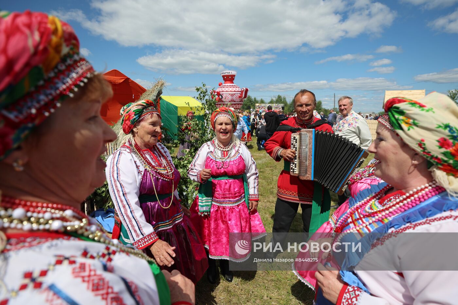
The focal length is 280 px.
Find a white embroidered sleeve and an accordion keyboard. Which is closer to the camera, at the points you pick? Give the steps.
White embroidered sleeve: pixel (128, 197), depth ≈ 168.8 cm
Accordion keyboard: pixel (296, 158), depth ≈ 239.1 cm
Comparison: 168.8 < 239.1
Answer: white embroidered sleeve
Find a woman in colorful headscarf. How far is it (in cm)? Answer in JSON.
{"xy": [151, 194], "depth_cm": 184.4}
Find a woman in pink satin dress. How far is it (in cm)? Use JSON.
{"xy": [225, 196], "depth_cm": 230.9}
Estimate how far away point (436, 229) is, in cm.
111.9
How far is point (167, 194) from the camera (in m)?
1.93
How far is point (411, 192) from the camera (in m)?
1.25
